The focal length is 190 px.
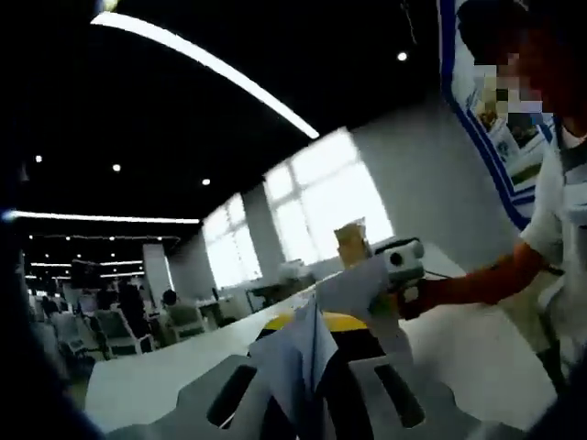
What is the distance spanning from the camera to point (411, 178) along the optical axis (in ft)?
7.32

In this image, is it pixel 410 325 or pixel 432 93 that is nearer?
pixel 410 325

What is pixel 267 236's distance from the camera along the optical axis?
131.69 inches

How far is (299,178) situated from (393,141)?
1.57 meters

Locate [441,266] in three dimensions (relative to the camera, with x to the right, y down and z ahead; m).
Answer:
(0.605, 0.212, 0.734)

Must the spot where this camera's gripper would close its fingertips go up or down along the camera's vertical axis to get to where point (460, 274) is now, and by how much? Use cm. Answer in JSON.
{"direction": "down", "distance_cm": 13.8}

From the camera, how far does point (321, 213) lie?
2.87 meters

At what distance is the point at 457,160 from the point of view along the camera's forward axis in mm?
1898

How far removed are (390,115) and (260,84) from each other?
1.91 m

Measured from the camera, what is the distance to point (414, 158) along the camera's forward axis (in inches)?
86.95

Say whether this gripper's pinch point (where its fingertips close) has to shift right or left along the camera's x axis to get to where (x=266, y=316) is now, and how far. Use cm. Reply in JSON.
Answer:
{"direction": "left", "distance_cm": 25.4}

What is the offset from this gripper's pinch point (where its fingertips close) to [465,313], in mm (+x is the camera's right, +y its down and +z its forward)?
(340, 154, 160)

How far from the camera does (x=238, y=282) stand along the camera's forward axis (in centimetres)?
375.3

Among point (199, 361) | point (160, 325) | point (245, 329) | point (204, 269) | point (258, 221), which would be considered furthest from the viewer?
point (204, 269)

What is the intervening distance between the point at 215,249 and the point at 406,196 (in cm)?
415.0

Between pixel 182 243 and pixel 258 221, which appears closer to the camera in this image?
pixel 258 221

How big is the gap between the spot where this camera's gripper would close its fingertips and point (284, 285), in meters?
2.75

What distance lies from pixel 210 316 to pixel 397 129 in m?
4.32

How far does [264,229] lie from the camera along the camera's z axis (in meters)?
3.38

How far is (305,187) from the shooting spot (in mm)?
3022

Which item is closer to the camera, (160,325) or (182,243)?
(160,325)

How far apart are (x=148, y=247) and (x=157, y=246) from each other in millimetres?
328

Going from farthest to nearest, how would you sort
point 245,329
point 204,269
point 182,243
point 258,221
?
point 182,243 > point 204,269 > point 258,221 > point 245,329

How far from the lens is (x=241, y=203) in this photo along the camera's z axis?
3.73 metres

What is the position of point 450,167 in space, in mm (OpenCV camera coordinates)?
(1795, -687, 1951)

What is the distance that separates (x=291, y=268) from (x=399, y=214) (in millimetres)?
1625

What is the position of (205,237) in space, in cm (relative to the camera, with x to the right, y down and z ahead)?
(-270.4, 44.2, 442.8)
